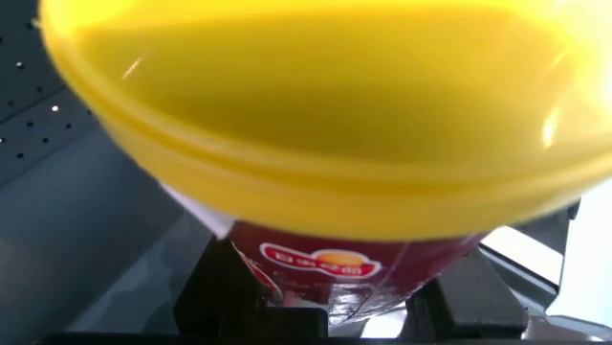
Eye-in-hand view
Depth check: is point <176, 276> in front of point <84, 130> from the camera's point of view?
yep
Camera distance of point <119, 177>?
about 30.2 cm
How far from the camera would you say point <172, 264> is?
about 26.0 cm
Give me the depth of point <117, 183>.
about 29.8 cm
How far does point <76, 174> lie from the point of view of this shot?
about 30.0 cm
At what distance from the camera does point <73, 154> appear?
about 31.3 cm
